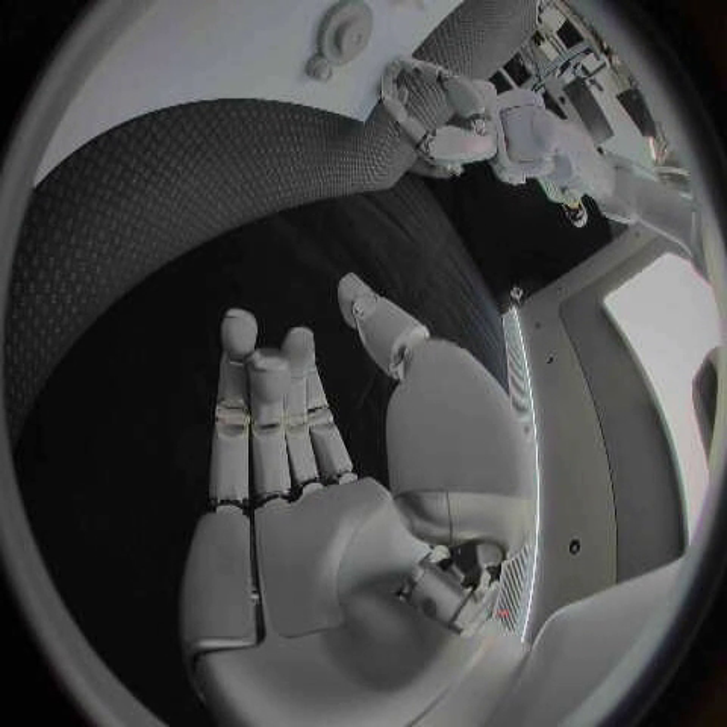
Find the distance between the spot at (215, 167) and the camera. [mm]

137 mm.

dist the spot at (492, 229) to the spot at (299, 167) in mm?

2842 mm.

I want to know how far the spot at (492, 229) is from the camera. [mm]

2087 mm.

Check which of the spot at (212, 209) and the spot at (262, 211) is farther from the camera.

The spot at (262, 211).

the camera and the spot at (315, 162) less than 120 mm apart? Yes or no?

No.

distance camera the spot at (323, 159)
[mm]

266 mm.

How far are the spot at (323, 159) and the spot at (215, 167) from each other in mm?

188 mm.

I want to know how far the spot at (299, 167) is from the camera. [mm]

239 mm.

